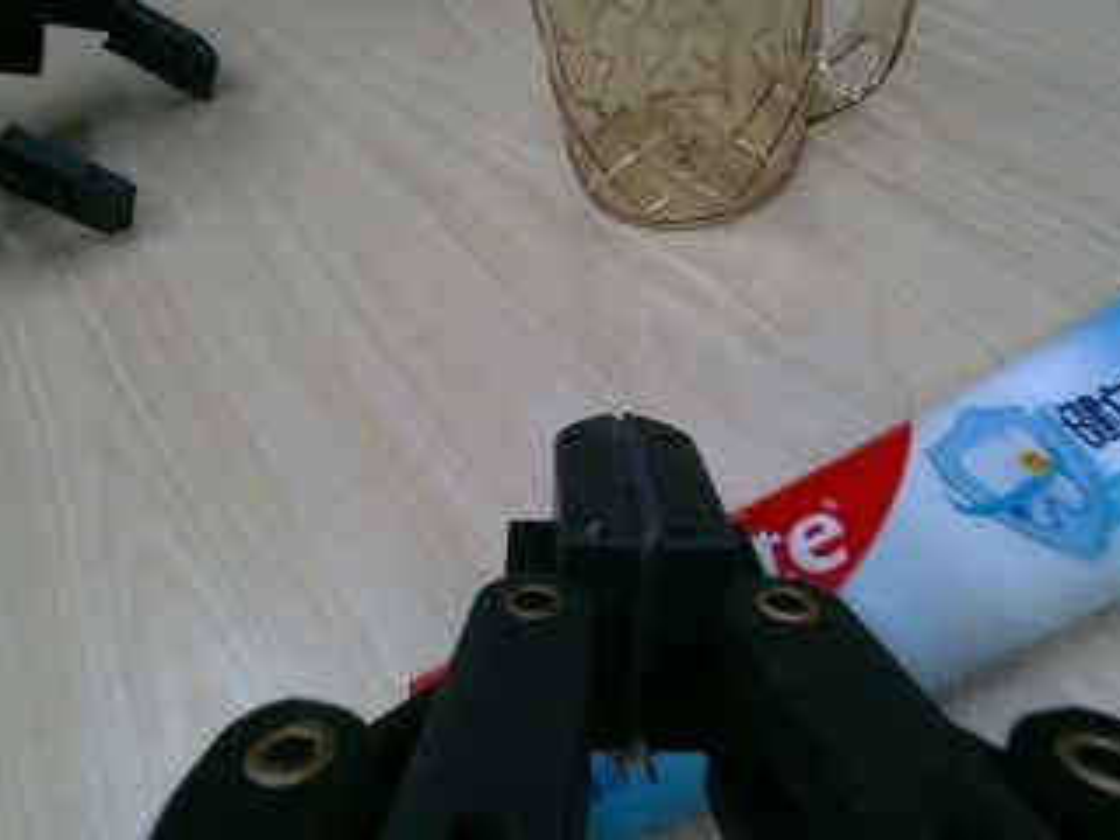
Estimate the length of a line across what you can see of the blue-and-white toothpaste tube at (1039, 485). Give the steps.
Actual size ≈ 4.4 cm
Edges: (981, 381), (1107, 604)
Size in the image = √((1107 − 981)² + (604 − 381)²) = 256 px
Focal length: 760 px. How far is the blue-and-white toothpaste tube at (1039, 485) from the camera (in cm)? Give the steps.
Distance from the camera = focal length × actual size ÷ size in the image = 760 × 4.4 ÷ 256 = 13.1 cm
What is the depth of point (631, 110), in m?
0.190
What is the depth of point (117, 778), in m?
0.160
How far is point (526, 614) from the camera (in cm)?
6.9
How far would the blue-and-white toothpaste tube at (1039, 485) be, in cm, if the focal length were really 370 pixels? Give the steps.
Distance from the camera = focal length × actual size ÷ size in the image = 370 × 4.4 ÷ 256 = 6.4 cm
